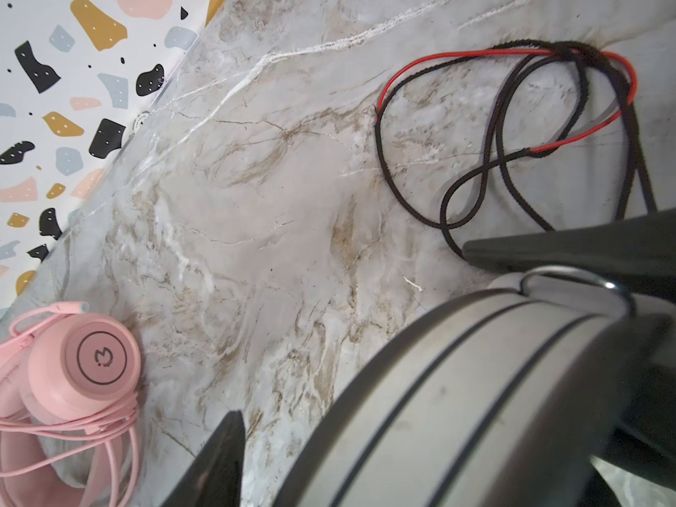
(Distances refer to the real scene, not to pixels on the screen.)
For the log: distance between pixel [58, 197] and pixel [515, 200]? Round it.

0.56 m

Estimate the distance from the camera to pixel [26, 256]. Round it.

0.38 m

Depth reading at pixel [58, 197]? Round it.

0.37 m

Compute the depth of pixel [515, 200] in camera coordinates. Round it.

0.24 m

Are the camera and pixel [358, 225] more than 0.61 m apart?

no

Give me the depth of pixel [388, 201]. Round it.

0.27 m

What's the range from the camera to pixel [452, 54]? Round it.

0.28 m

